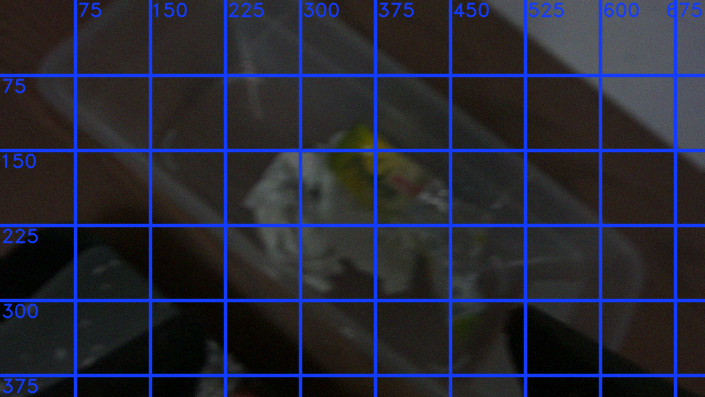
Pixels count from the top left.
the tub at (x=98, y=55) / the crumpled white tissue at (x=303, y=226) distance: 0.150 metres.
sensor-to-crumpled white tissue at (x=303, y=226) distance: 0.246 metres.
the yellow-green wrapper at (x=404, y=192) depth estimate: 0.248 metres.
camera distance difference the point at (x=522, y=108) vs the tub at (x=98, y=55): 0.145 metres.
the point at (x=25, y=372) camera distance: 0.222 metres.
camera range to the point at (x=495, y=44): 0.347 metres.
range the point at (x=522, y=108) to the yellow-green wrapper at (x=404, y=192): 0.170 metres.
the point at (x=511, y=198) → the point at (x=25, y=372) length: 0.325 metres.
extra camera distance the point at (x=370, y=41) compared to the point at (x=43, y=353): 0.102 metres.
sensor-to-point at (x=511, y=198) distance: 0.228 metres.
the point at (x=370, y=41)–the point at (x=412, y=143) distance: 0.138 metres.
